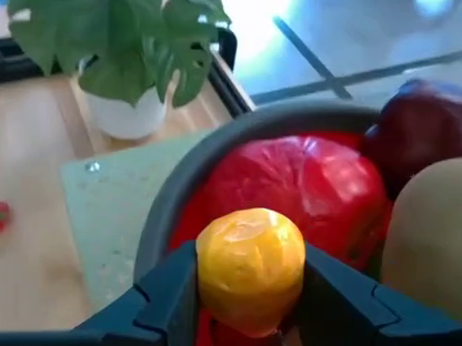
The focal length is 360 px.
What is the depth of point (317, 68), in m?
2.01
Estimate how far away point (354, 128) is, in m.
0.19
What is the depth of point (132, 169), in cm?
25.5
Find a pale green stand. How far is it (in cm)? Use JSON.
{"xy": [113, 182], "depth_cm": 24.8}
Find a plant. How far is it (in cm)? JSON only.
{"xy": [141, 34], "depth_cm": 26.8}
